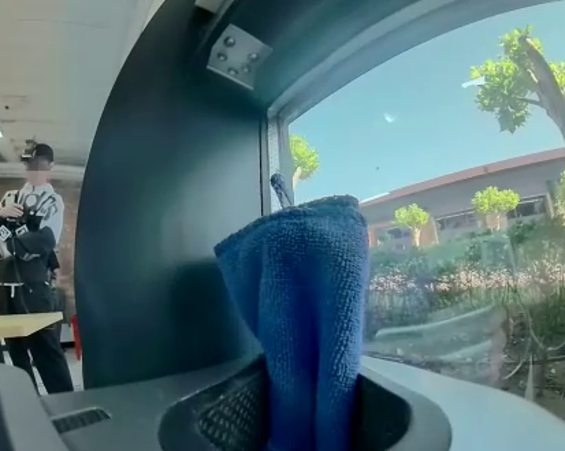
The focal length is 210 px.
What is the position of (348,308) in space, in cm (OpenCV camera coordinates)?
(2.3, 2.9, 6.6)

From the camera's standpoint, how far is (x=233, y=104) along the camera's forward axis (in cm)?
16.8

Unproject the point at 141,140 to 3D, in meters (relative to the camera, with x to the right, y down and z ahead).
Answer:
(-0.088, -0.055, 0.116)

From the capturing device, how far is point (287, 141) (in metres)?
0.195

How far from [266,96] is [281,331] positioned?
19.1 centimetres

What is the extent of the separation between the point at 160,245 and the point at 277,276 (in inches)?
3.04

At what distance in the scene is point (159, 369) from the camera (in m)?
0.099

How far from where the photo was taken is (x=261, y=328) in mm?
76

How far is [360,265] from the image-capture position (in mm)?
71

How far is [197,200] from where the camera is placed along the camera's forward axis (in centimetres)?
13.2

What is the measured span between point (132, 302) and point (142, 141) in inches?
3.73

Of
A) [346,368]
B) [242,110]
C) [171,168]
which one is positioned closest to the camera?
[346,368]

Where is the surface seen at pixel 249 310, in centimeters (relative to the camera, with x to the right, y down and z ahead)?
(-1.5, 3.7, 8.6)

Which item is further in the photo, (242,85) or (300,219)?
(242,85)

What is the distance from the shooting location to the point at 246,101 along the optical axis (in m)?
0.178

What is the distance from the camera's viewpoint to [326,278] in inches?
2.79

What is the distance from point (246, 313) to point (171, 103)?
0.490ft

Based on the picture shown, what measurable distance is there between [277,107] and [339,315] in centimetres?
18.8

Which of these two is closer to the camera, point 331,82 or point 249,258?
point 249,258

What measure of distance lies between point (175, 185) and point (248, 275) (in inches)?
3.12

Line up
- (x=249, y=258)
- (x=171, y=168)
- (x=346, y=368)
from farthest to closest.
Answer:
(x=171, y=168), (x=249, y=258), (x=346, y=368)

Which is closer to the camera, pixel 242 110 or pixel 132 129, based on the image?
pixel 132 129

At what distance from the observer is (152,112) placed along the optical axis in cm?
12.3
